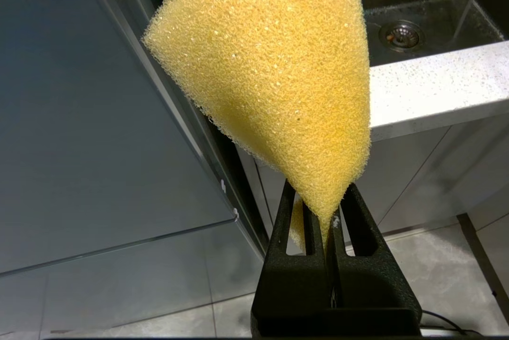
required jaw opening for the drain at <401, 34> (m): 0.110
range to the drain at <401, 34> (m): 0.791
